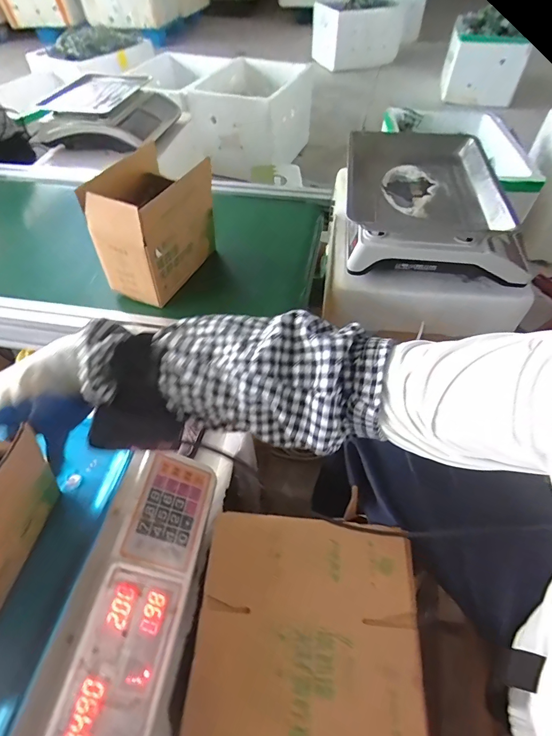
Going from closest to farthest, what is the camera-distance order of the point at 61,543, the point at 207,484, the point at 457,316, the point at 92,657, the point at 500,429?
the point at 500,429, the point at 92,657, the point at 61,543, the point at 207,484, the point at 457,316

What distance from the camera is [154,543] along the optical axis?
1.378 ft

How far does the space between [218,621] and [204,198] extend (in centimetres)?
59.8

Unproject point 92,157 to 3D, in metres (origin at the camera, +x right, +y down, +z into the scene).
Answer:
(-0.618, -0.710, 1.278)

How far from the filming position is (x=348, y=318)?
2.799ft

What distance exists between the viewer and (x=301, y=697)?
1.170 feet

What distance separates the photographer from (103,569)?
0.39m

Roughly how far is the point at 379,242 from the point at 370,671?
616mm

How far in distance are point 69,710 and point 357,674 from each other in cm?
25.9

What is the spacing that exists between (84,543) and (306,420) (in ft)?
0.93

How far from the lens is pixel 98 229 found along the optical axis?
54.8 centimetres

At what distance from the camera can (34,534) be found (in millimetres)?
361

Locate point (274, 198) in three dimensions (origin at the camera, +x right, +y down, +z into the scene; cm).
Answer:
(-0.3, -40.2, 89.9)

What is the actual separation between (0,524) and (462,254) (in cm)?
72.5

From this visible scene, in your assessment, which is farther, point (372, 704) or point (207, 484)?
point (207, 484)

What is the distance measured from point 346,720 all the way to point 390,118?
2.24 metres

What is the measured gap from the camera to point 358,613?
1.301 ft

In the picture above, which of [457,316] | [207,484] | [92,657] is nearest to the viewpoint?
[92,657]

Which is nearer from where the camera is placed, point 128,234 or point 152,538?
point 152,538

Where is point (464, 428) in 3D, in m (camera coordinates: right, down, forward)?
(0.121, 0.039, 0.243)

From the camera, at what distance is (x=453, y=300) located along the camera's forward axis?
72.3 centimetres

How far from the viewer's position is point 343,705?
35.3 centimetres

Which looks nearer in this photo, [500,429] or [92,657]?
[500,429]
